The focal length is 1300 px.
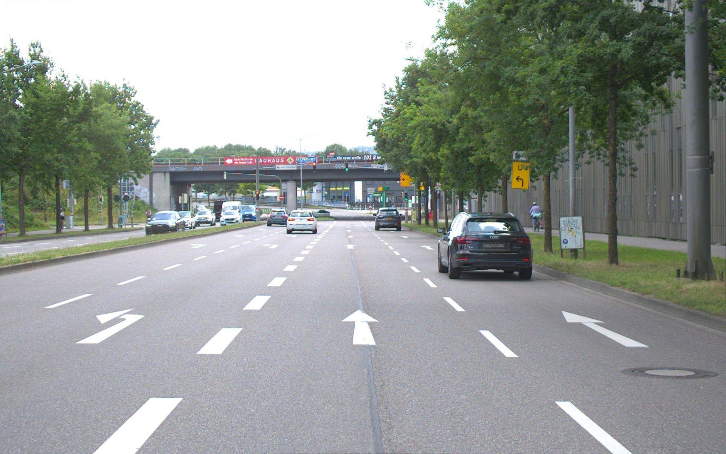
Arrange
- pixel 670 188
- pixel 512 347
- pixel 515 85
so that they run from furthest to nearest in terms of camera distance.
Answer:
pixel 670 188, pixel 515 85, pixel 512 347

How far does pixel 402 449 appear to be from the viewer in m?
8.24

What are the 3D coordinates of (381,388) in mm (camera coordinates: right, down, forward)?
(176, 1394, 10972)

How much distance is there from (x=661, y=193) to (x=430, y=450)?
48400mm

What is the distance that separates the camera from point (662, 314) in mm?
18659

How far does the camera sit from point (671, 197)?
5330cm

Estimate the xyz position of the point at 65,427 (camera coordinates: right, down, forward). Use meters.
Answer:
(-2.01, 1.38, 8.80)

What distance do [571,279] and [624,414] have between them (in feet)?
60.5

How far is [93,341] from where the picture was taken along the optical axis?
14.2 meters

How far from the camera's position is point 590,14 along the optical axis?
31.4m

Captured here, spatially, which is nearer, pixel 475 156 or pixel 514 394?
pixel 514 394

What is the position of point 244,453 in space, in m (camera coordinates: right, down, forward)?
(-0.72, 1.42, 7.98)

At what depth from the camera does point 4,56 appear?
231 ft

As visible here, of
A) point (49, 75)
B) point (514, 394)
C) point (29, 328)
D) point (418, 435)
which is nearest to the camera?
point (418, 435)

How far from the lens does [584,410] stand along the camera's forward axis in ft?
32.2

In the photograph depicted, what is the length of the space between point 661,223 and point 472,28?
18.2 metres

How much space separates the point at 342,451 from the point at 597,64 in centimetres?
2074

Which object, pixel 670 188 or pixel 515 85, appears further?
pixel 670 188

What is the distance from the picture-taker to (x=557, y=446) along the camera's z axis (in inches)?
326

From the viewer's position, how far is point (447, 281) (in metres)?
26.6

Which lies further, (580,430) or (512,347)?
(512,347)

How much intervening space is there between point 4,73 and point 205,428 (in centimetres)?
6410

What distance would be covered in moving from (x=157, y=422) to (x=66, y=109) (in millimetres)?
71087
